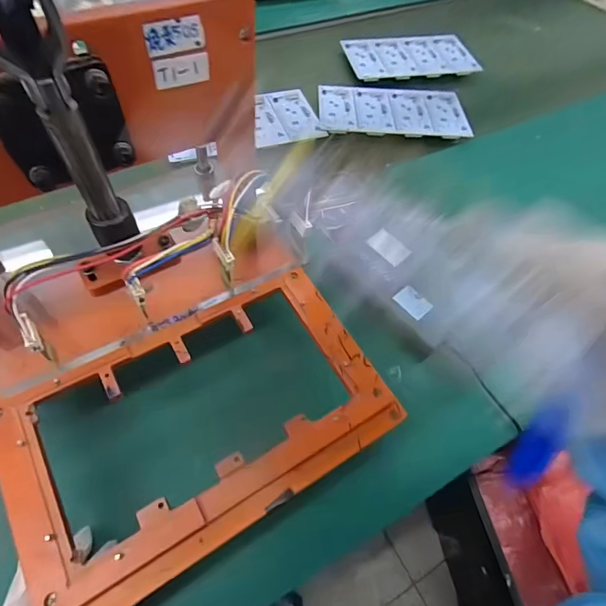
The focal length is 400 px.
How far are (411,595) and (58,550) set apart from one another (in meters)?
0.964

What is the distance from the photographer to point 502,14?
32.06 inches

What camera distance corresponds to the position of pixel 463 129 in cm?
59.5

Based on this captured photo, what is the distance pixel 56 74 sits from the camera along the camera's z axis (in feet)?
0.488

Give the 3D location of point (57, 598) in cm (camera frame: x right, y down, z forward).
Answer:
(-14.5, 17.5, 23.5)

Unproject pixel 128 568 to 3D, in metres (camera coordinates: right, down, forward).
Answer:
(-0.108, 0.163, 0.244)

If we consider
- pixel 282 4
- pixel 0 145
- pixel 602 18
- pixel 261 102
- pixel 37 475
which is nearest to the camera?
pixel 0 145

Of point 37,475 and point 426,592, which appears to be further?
point 426,592

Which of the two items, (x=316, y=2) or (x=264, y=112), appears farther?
(x=316, y=2)

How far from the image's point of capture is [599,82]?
690 mm

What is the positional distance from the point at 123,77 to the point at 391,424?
297 mm

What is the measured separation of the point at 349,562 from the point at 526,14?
1272mm

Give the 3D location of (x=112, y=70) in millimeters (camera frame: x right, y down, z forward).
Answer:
(-93, -113, 192)

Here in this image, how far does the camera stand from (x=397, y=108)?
2.013 feet

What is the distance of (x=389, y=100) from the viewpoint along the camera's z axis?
628 millimetres

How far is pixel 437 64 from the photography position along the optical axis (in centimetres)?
69.6

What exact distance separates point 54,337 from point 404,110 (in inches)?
22.03

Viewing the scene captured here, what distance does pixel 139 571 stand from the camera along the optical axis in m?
0.247

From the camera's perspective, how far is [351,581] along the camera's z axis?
0.947 meters

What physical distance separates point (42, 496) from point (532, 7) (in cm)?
113.7

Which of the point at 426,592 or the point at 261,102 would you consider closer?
the point at 261,102

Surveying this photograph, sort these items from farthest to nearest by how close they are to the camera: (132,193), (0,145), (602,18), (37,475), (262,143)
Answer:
(602,18) > (262,143) > (37,475) > (132,193) > (0,145)

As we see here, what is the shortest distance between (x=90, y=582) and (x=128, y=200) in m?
0.230
